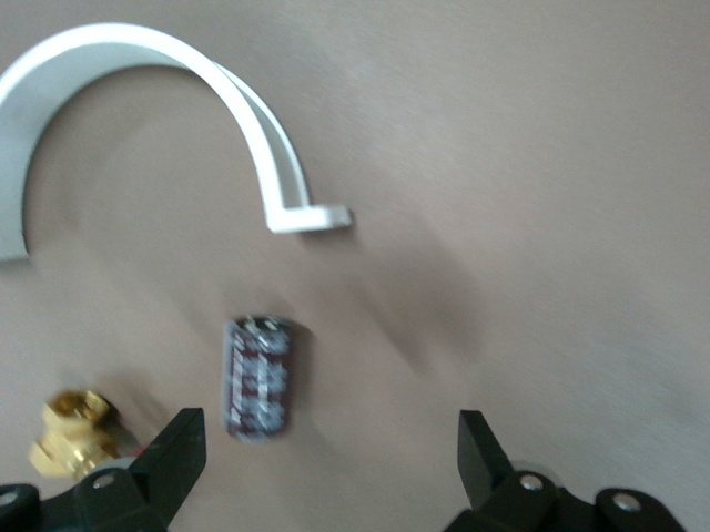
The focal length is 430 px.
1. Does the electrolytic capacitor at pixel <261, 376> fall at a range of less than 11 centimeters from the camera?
No
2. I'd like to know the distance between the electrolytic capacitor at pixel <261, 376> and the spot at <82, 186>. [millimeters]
Approximately 132 millimeters
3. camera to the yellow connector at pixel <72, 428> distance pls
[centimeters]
Approximately 20.4 centimeters
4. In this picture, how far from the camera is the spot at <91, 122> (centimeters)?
Approximately 20.3 centimeters
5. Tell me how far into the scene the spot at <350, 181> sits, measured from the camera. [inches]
Approximately 7.0 inches
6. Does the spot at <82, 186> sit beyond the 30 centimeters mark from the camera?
No
